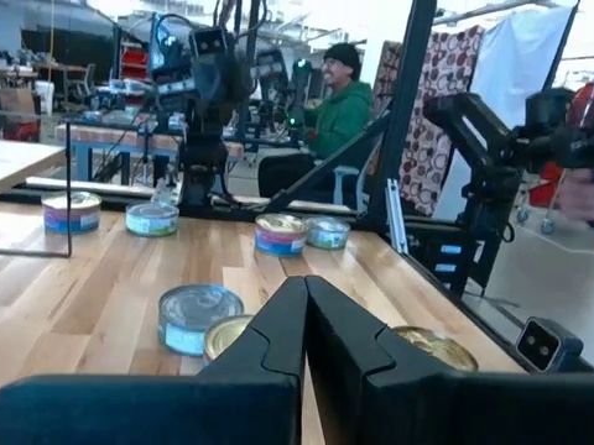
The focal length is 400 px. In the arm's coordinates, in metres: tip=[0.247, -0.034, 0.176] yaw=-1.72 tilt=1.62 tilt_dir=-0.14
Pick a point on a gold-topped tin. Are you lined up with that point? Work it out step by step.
Gold-topped tin: pixel (223, 333)
Spot straight below the gripper: below the image
Gap right in the image ≈ -0.036 m
Gap up in the image ≈ 0.209 m
Image right, in the arm's axes = (cos(yaw), sin(yaw)) = (cos(-1.72), sin(-1.72)) = (-0.149, -0.989)
Image up, in the arm's axes = (-sin(yaw), cos(yaw)) = (0.989, -0.149)
Move = gap right × image right + gap up × image up = -0.036 × (-0.149, -0.989) + 0.209 × (0.989, -0.149) = (0.212, 0.004) m
New position = tip + move = (0.247, -0.034) + (0.212, 0.004) = (0.459, -0.030) m
Distance to move = √(0.212² + 0.004²) = 0.212 m
Lined up (within 0.02 m)? 0.212 ≥ 0.02, so no
